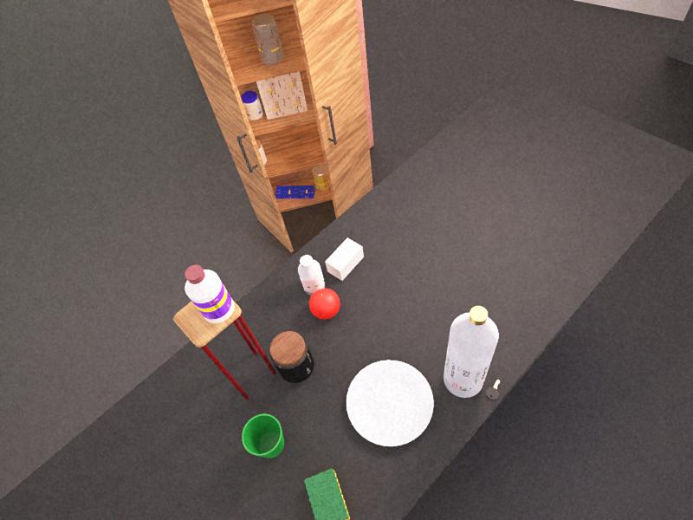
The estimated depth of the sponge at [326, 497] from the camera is 975 millimeters.
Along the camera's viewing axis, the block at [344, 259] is 1265 millimeters out.
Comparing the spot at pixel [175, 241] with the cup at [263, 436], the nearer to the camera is the cup at [263, 436].
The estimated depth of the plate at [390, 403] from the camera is 1091 millimeters.
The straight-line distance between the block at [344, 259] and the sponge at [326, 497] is 553 millimeters.
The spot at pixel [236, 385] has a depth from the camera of 1062 millimeters.
